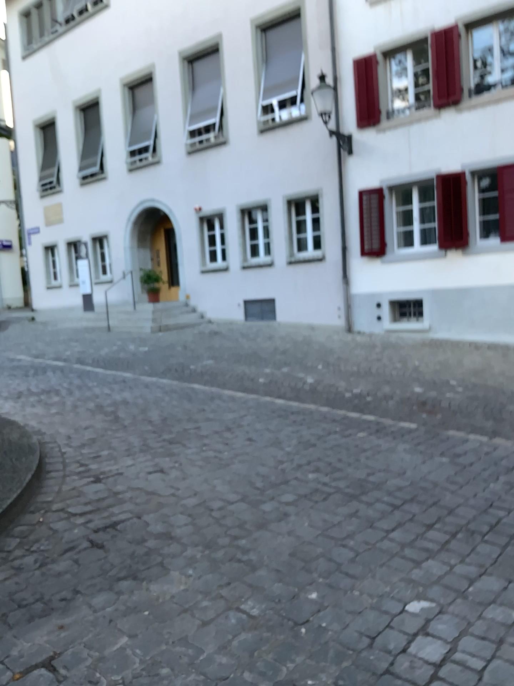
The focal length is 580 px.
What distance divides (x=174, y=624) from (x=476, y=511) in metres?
1.93

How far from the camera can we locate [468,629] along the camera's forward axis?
218 cm

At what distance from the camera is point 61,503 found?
327cm

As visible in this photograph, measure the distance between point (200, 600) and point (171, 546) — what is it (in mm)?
498

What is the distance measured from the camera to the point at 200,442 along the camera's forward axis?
15.4 ft

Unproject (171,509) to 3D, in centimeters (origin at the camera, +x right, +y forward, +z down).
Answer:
(-48, 325, 98)

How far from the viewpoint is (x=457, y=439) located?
482cm

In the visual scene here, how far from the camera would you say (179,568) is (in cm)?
258

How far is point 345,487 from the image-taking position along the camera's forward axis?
3.67 metres

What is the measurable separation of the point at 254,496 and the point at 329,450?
3.97 ft

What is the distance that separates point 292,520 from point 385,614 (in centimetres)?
94

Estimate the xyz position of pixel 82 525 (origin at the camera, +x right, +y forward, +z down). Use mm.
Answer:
(-900, 3006, 987)

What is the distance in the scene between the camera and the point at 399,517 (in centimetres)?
320

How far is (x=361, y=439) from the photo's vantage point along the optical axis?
4.89 meters

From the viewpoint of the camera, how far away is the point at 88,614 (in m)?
2.23

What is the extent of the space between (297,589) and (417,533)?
34.6 inches

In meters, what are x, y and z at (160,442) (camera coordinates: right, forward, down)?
(-0.77, 4.65, 0.86)
